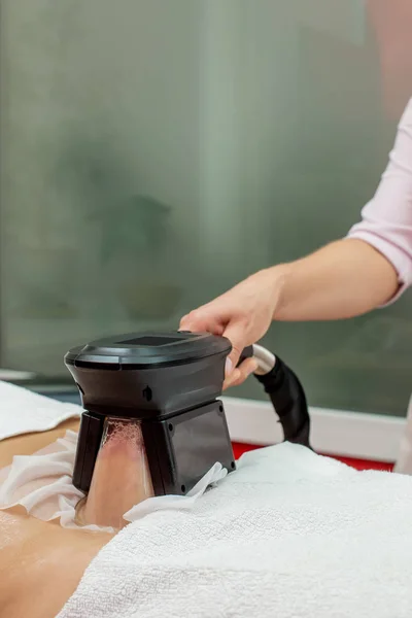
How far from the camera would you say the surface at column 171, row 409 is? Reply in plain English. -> Around 113.5 cm.
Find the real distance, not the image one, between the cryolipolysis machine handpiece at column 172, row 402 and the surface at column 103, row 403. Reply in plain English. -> About 7.3 cm.
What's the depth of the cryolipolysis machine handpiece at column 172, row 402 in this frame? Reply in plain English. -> 113.4 cm from the camera.
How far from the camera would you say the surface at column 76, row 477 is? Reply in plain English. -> Close to 117.6 cm.
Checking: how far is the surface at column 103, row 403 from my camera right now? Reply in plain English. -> The camera is 113.3 cm from the surface at column 103, row 403.
